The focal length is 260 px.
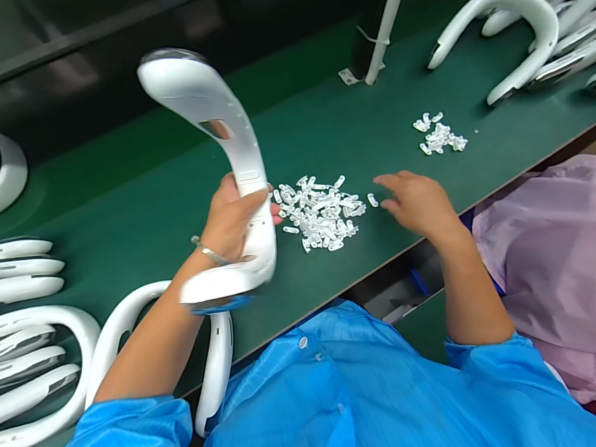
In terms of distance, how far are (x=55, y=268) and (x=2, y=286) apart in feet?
0.204

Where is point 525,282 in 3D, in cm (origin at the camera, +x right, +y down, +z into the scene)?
(55.2, 14.4, 64.1)

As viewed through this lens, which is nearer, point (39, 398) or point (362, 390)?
point (362, 390)

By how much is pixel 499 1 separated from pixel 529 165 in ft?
1.113

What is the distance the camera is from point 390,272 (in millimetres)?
1153

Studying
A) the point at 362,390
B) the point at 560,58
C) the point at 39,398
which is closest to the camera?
the point at 362,390

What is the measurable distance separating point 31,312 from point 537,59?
98.2 cm

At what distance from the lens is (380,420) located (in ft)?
0.764

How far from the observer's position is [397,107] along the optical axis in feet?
1.842

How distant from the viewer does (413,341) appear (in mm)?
754

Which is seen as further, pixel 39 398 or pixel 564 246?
pixel 564 246

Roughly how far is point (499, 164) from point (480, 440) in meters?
0.498

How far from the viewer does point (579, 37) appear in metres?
0.534

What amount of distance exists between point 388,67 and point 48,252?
76.1 centimetres

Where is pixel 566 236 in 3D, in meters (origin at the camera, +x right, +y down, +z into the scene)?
(0.567, 0.028, 0.558)

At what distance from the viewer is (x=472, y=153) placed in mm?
519

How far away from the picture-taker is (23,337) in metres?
0.385

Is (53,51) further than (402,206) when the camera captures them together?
Yes

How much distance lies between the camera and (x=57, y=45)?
23.87 inches

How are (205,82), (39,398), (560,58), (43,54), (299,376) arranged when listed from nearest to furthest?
(205,82) < (299,376) < (39,398) < (560,58) < (43,54)

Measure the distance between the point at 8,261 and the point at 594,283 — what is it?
1.070 meters

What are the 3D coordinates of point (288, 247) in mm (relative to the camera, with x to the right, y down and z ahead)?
(-17, 43, 469)

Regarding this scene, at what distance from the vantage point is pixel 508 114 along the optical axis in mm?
559
